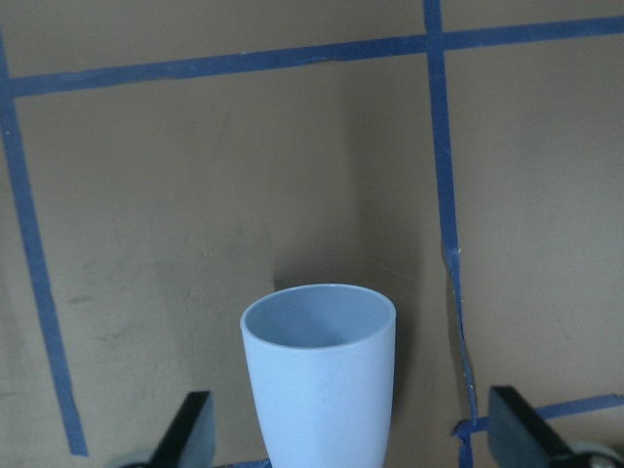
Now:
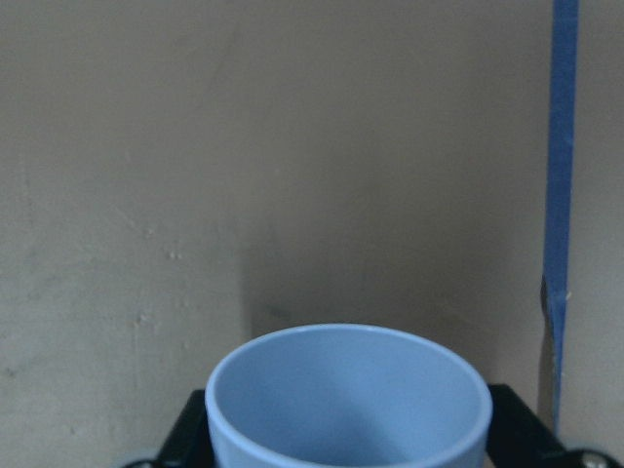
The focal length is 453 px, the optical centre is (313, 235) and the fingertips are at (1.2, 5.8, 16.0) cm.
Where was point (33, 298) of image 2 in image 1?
[123, 289]
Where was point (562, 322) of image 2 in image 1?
[457, 268]
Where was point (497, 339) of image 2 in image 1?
[418, 283]
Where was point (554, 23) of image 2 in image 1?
[430, 79]
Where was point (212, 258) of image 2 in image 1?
[230, 252]
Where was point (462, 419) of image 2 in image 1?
[380, 322]
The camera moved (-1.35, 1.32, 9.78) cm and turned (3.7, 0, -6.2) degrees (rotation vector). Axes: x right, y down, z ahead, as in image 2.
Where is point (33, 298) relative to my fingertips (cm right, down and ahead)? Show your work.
Match in image 1: (123, 289)
Lens distortion: small
With the camera's turn undone = (123, 289) rotated by (-3.7, 0, 6.2) degrees = (115, 298)
Parallax in x = 115 - 33 = 82 px
Pixels from centre = 115 - 313 = -198 px
Depth = (focal length * move right - pixels from centre * move ahead) / parallax = (453 * (-1.35) - (-198) * 9.78) / 82 = (-611.55 - (-1936.44)) / 82 = 1324.89 / 82 = 16.2 cm
Right of the camera = (x - centre x) * depth / focal length = (33 - 313) * 16.2 / 453 = -10.0 cm
Down from the camera = (y - centre y) * depth / focal length = (298 - 235) * 16.2 / 453 = 2.3 cm
From the fingertips = (right, down, depth) - fingertips = (-10.0, 2.3, 16.2) - (1.2, 5.8, 16.0) = (-11.2, -3.5, 0.2) cm
Between the fingers? no
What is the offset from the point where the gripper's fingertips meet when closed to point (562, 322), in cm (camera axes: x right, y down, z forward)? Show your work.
Match in image 1: (457, 268)
Lens distortion: small
With the camera's turn undone = (457, 268) rotated by (-3.7, 0, 6.2) degrees = (452, 313)
Parallax in x = 452 - 562 = -110 px
Pixels from centre = 452 - 313 = 139 px
Depth = (focal length * move right - pixels from centre * move ahead) / parallax = (453 * (-1.35) - 139 * 9.78) / (-110) = (-611.55 - 1359.42) / (-110) = -1970.97 / (-110) = 17.9 cm
Right of the camera = (x - centre x) * depth / focal length = (562 - 313) * 17.9 / 453 = 9.8 cm
Down from the camera = (y - centre y) * depth / focal length = (322 - 235) * 17.9 / 453 = 3.4 cm
From the fingertips = (right, down, depth) - fingertips = (9.8, 3.4, 17.9) - (1.2, 5.8, 16.0) = (8.6, -2.4, 1.9) cm
Between the fingers? no
